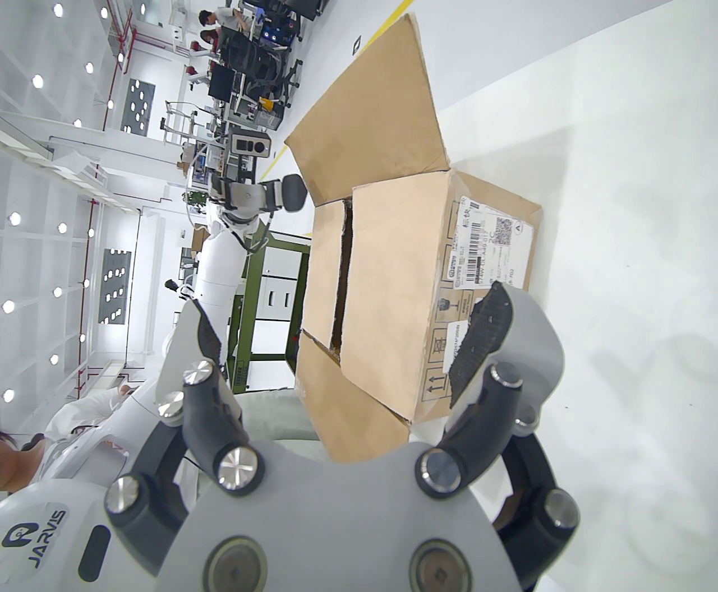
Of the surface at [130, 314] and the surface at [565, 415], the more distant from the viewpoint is the surface at [130, 314].
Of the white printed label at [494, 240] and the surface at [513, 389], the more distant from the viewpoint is the white printed label at [494, 240].
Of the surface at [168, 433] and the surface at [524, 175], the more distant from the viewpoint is the surface at [524, 175].
